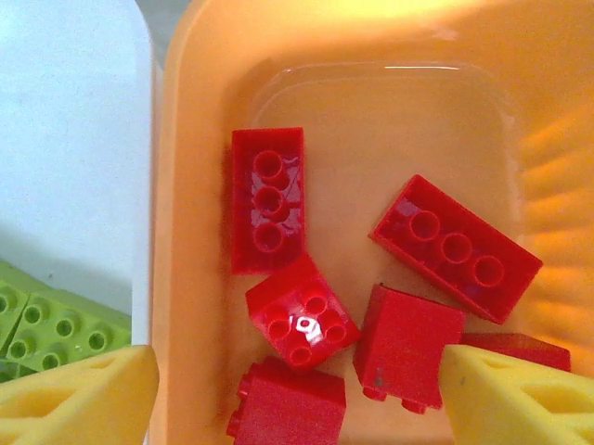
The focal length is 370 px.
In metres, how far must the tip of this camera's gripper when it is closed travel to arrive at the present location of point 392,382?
0.062

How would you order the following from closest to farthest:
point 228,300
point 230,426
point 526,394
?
point 526,394 → point 230,426 → point 228,300

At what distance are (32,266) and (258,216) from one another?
12.4cm

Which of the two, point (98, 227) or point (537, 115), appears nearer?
point (537, 115)

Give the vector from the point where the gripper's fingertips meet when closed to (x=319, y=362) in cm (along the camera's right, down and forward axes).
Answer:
(0.8, 1.9, 5.4)

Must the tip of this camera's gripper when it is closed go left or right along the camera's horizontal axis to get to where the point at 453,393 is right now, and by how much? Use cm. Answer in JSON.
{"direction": "right", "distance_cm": 3.7}

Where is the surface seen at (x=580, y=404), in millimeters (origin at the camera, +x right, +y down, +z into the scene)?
(53, 33, 68)

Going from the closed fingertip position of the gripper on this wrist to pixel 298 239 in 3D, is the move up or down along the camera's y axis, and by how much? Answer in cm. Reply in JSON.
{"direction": "up", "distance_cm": 3.0}

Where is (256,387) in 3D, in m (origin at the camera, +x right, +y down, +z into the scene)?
(-0.016, 0.062, 0.141)

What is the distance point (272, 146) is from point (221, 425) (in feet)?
0.403

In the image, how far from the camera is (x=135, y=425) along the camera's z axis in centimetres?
8.2

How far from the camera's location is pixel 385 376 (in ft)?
0.452

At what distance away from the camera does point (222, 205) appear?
0.162 meters

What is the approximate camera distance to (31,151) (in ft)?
0.626

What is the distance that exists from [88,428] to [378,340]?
101 millimetres

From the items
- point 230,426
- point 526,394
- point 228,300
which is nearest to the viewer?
point 526,394

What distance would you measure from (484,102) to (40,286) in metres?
0.235

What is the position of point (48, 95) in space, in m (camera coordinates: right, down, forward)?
(-0.132, -0.070, 0.192)

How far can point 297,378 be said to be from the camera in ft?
0.498

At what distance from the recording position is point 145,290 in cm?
11.6

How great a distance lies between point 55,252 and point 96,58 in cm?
10.3

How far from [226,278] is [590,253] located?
5.81 inches

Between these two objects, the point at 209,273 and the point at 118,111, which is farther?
the point at 118,111

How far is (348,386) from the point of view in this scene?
0.553ft

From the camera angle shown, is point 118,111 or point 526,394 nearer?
point 526,394

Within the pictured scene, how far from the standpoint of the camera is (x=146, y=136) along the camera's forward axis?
0.397 ft

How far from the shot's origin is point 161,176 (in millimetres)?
120
